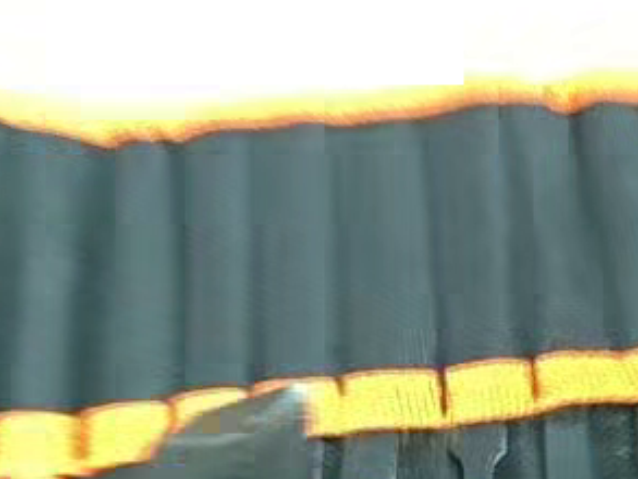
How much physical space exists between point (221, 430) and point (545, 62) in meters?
0.129

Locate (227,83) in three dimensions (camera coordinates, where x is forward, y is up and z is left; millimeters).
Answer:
(189, 32, 18)

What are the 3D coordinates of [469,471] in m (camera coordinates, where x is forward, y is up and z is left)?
(0.135, -0.038, -0.024)

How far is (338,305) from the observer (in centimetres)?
15.2

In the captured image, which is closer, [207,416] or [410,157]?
[207,416]

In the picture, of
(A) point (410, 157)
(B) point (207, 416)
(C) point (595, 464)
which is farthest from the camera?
(A) point (410, 157)

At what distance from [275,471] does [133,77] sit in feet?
0.411

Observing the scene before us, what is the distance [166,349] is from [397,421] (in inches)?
1.57

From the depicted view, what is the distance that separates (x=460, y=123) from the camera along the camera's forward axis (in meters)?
0.180

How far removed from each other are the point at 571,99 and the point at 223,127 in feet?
0.241

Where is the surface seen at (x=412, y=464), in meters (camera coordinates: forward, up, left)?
(0.138, -0.037, -0.015)

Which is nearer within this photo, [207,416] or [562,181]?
[207,416]

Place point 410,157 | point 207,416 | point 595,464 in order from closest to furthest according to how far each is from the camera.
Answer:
1. point 207,416
2. point 595,464
3. point 410,157

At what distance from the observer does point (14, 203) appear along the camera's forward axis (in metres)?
0.173

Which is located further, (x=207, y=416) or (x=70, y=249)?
(x=70, y=249)

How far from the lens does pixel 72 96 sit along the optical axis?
0.628ft

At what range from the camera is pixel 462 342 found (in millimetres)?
156

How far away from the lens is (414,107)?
0.184m

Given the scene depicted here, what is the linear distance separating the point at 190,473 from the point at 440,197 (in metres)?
0.109

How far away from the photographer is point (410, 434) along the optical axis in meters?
0.141

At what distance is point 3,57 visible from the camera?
198mm

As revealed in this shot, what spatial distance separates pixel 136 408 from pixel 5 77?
0.088 meters

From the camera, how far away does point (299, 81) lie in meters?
0.188
